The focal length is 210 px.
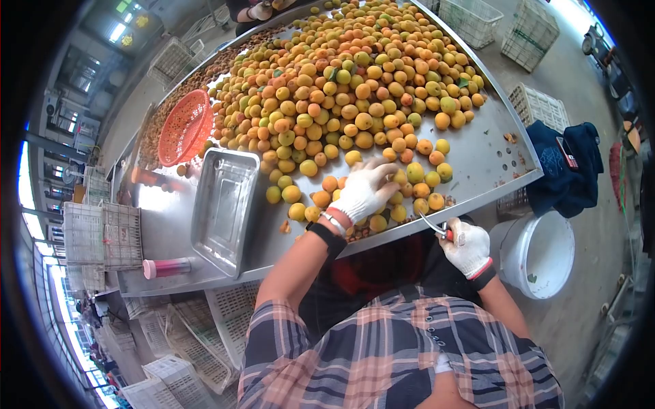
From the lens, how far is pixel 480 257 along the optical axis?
324 mm

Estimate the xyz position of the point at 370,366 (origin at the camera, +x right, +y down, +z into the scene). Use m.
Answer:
(0.036, 0.181, 0.181)

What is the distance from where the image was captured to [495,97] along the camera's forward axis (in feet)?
1.413

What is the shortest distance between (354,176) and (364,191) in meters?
0.042

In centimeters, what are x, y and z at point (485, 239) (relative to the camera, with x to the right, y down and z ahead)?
(28.9, 6.7, 33.3)

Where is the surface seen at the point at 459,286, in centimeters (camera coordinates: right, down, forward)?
(24.8, 16.7, 35.6)

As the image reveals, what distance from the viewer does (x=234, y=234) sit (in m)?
0.561

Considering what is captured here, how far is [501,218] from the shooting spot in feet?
2.277

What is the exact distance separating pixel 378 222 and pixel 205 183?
21.65 inches

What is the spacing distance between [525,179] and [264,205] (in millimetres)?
724

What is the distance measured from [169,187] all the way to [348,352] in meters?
0.899

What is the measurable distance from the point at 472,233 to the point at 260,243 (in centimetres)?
57.0

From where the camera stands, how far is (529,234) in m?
0.430

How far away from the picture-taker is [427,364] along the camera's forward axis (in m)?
0.164

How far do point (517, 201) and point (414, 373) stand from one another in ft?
2.503

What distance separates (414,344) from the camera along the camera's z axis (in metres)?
0.194

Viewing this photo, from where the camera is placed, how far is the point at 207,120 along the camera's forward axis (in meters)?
0.598

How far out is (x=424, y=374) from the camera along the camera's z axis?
0.490 ft
